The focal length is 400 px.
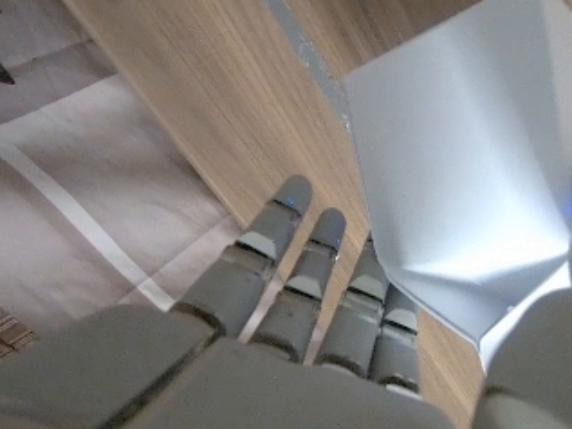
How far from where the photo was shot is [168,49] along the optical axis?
0.445 metres

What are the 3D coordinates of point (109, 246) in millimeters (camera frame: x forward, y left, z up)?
(488, 178, -35)

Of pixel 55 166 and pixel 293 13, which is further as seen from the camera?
pixel 55 166

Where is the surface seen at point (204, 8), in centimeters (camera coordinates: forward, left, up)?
(38.2, 5.9, 15.4)

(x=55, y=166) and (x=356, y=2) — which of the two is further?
(x=55, y=166)

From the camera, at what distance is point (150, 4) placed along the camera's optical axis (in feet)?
1.396

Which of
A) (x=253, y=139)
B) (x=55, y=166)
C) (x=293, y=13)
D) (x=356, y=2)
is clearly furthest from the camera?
(x=55, y=166)

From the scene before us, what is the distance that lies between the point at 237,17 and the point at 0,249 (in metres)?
0.296

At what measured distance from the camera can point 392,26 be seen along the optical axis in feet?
0.897

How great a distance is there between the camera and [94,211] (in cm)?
49.1

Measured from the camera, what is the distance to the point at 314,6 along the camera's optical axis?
307 mm

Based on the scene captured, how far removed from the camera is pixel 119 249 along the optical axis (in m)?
0.493

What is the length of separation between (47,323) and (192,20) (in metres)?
0.297

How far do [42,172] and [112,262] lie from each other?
0.100m

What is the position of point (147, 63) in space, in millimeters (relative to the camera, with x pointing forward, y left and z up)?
(481, 131, 138)

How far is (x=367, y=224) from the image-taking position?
1.282ft

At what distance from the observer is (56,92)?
50.8cm

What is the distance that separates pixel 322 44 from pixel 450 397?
395 millimetres

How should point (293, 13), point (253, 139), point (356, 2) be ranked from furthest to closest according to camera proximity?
point (253, 139) > point (293, 13) > point (356, 2)

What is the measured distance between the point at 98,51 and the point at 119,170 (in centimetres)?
12.4

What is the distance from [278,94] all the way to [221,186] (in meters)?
0.174

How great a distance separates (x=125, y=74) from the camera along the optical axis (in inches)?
20.42

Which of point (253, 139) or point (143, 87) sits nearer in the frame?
point (253, 139)
